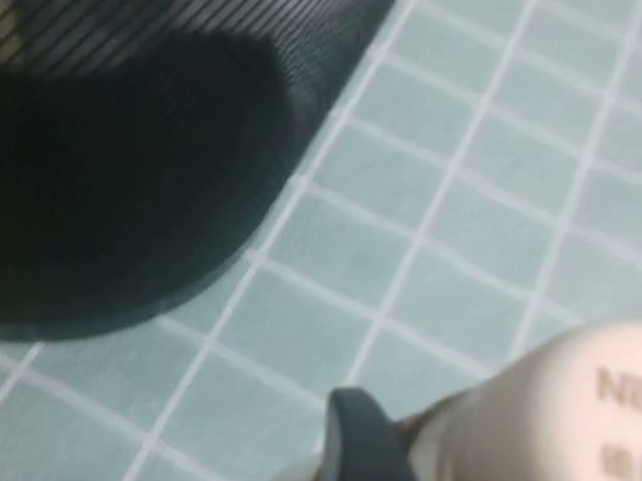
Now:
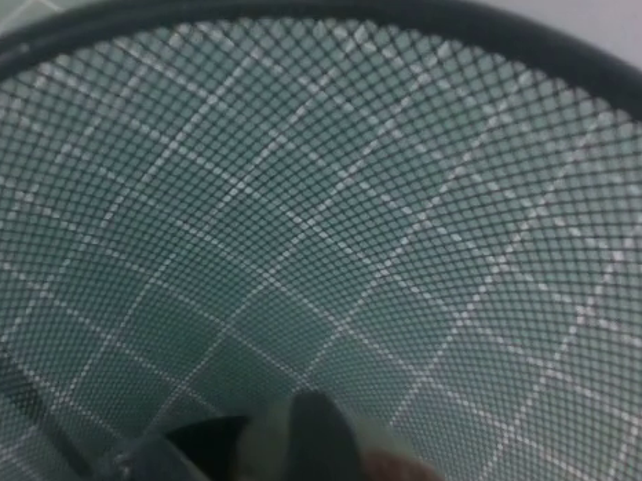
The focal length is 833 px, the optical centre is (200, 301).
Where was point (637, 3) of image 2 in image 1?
out of view
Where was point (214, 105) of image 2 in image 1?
out of view
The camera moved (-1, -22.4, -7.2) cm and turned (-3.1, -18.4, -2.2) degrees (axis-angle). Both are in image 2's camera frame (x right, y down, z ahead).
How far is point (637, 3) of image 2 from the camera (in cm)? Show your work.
Same point in image 1: out of view, so can't triangulate
Depth ≈ 42.8 cm
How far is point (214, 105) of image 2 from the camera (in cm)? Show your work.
Same point in image 1: out of view, so can't triangulate
Depth ≈ 51.7 cm
